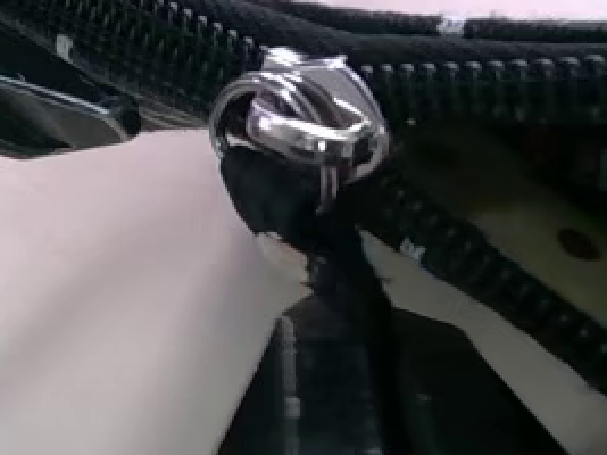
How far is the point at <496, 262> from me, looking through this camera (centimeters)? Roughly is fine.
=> Estimated at 8 cm.
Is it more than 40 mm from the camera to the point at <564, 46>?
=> yes
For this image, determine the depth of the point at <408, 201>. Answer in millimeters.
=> It's roughly 81 mm from the lens.
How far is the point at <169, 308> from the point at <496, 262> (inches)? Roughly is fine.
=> My estimate is 4 in.
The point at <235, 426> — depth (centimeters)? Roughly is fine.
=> That's 7 cm.
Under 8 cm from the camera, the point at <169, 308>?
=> no
